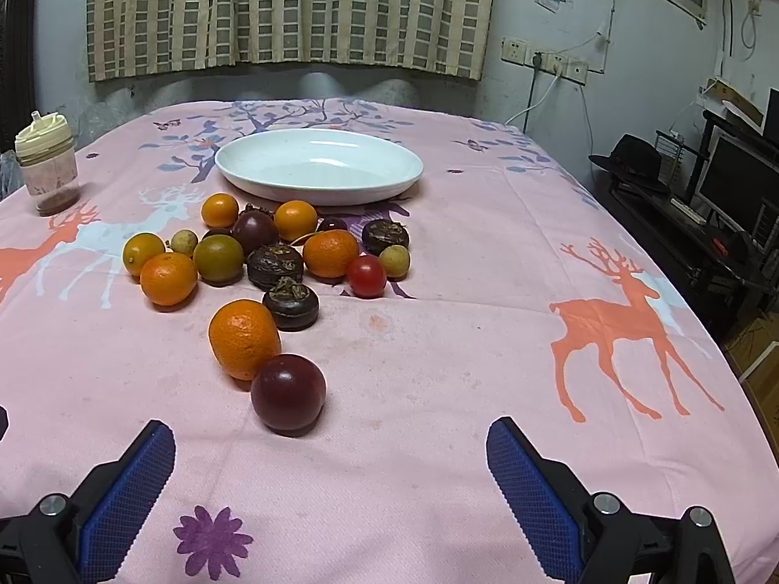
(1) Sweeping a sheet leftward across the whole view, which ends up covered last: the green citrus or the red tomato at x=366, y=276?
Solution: the green citrus
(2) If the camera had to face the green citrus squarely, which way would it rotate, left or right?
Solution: left
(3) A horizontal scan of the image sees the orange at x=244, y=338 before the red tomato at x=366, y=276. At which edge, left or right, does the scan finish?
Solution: right
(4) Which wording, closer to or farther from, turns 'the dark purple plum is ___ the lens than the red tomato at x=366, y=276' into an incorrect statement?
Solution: farther from
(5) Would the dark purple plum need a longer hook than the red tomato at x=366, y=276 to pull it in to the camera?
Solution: no
